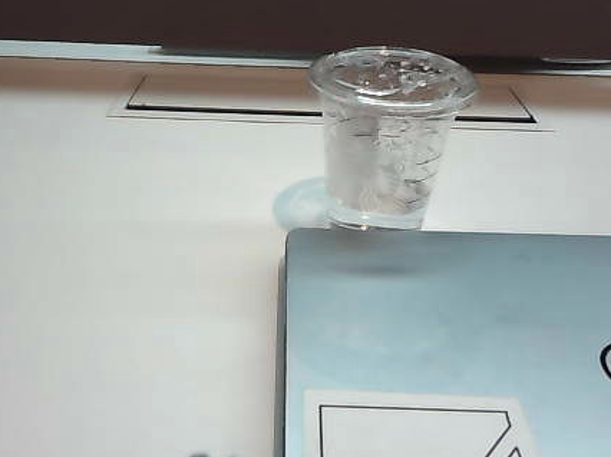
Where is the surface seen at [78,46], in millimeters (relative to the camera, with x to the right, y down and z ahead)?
(-243, -195, 689)

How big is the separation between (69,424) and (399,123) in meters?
0.218

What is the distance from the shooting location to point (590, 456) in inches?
10.15

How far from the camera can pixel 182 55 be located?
710 millimetres

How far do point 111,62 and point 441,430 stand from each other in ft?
1.864

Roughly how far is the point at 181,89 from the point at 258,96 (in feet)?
0.255

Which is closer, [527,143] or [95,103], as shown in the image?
[527,143]

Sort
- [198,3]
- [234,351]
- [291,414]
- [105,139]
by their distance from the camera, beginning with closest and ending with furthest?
1. [291,414]
2. [234,351]
3. [105,139]
4. [198,3]

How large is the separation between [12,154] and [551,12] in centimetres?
52.8

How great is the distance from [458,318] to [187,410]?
5.42 inches

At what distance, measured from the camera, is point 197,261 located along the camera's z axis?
0.387 m

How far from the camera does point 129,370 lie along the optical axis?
1.012 feet

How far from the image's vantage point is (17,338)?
1.059 ft

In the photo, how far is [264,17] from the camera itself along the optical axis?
0.670 meters

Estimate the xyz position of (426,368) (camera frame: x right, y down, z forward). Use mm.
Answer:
(54, 63, 294)

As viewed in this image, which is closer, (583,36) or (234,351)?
(234,351)

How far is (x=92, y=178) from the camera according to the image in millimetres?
471

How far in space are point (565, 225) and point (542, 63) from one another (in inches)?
13.24

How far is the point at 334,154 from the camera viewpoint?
0.379 metres

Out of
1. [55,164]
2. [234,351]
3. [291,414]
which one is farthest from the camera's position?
[55,164]

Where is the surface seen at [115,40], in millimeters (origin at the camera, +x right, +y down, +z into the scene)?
(-202, -200, 685)

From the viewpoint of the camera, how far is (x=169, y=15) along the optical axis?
669 mm
